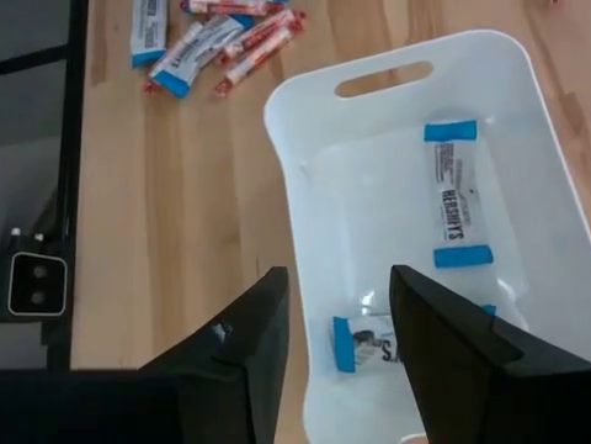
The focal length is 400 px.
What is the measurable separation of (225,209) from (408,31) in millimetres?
193

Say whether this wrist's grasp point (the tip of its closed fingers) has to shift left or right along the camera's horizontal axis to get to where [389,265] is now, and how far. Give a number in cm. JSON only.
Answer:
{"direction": "right", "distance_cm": 4.6}

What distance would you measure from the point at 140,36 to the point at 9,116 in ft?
5.384

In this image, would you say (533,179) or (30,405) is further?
(533,179)

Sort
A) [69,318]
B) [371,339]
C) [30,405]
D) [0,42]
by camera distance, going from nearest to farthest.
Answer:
[30,405] < [371,339] < [69,318] < [0,42]

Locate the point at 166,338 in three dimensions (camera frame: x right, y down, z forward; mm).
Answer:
(-91, 82, 288)

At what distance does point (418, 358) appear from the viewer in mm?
88

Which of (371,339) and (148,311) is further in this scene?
(148,311)

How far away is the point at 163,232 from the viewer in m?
0.309

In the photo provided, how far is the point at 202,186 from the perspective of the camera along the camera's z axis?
1.019 ft

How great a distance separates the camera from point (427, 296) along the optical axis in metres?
0.085

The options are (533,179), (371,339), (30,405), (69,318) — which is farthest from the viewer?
(69,318)

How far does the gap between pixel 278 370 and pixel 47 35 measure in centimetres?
205.6

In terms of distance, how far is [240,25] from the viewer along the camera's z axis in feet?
1.085

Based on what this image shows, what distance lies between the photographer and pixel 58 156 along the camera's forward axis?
354 mm

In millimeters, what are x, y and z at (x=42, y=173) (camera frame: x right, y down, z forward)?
(-219, -42, 354)

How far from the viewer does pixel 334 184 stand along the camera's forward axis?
10.99 inches

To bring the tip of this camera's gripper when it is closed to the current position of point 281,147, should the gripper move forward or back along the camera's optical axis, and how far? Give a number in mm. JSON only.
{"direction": "forward", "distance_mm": 122}

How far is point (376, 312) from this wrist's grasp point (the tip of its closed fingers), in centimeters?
15.2

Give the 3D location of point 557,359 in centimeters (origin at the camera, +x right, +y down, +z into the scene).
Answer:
(4.0, 2.1, 5.9)

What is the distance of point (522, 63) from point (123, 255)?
0.957 ft

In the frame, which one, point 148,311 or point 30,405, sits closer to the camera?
point 30,405

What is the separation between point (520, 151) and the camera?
0.220 m

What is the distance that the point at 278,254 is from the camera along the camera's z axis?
11.11 inches

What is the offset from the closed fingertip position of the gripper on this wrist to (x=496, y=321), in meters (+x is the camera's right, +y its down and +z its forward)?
(0.023, 0.001, -0.035)

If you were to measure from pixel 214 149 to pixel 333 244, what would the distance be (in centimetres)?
12.3

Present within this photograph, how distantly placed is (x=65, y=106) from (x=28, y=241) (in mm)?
137
